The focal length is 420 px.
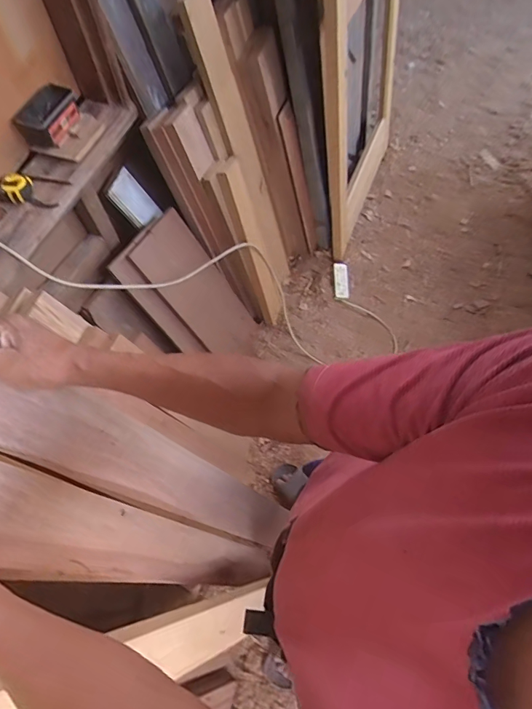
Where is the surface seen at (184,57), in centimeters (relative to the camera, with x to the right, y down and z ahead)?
(-22.4, -81.4, 115.9)

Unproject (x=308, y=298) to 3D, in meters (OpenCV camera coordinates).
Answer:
(0.173, -0.231, 1.717)

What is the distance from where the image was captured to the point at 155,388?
1.485 feet

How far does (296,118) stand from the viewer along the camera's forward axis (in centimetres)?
139.2

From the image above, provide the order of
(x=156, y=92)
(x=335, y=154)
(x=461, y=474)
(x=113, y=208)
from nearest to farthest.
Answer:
(x=461, y=474), (x=156, y=92), (x=113, y=208), (x=335, y=154)

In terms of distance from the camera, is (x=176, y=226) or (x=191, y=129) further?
(x=176, y=226)

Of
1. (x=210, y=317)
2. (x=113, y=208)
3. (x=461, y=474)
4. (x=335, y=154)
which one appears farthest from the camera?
(x=210, y=317)

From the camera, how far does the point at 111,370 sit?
44.3 cm

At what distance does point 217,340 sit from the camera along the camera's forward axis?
165.8cm

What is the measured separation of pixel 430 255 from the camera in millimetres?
1900

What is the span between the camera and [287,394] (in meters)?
0.416

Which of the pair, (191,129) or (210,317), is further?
(210,317)

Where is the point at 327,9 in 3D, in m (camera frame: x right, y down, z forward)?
(0.151, -0.841, 1.028)

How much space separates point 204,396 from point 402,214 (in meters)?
1.835

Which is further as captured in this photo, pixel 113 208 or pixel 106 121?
pixel 113 208

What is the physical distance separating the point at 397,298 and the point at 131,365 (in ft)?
5.004

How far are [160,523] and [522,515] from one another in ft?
2.211

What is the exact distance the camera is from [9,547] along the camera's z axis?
48.6 cm

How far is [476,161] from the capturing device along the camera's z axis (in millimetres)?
2238

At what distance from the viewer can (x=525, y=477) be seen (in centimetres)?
21.3

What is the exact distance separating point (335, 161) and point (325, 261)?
1.462 ft

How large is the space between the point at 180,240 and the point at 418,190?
1310mm

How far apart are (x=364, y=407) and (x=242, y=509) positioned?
0.682 m
